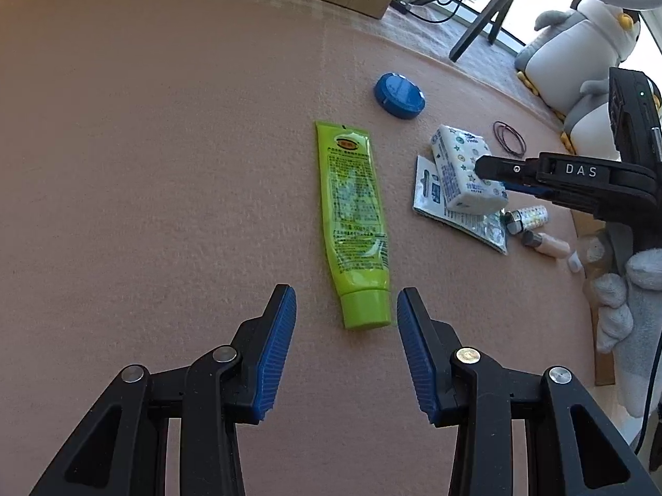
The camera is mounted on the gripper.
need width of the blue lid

approximately 5 centimetres

